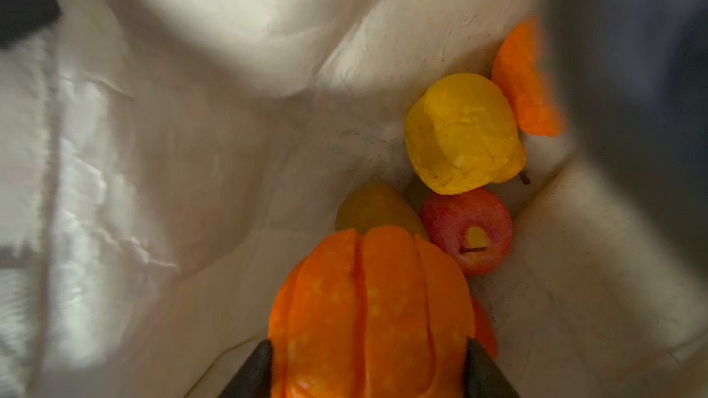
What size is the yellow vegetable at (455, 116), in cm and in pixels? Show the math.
Actual size ≈ 6.3 cm
Opposite edges: (444, 78), (477, 187)
Size in pixels = sqrt((477 - 444)^2 + (187 - 78)^2) = 114 px
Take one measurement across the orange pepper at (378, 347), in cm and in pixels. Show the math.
Actual size ≈ 5.1 cm
Opposite edges: (274, 351), (466, 344)
Size in pixels = sqrt((466 - 274)^2 + (351 - 344)^2) = 192 px
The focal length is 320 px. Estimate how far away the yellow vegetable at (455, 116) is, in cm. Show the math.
Depth = focal length * actual size / size in pixels = 320 * 6.3 / 114 = 17.7 cm
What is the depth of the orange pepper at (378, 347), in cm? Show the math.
Depth = focal length * actual size / size in pixels = 320 * 5.1 / 192 = 8.5 cm
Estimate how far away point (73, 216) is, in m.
0.093
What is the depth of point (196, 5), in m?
0.090
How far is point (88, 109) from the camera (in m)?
0.086
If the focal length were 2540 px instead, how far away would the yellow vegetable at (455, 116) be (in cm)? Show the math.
Depth = focal length * actual size / size in pixels = 2540 * 6.3 / 114 = 140.4 cm
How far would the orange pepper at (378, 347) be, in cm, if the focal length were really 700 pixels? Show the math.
Depth = focal length * actual size / size in pixels = 700 * 5.1 / 192 = 18.6 cm
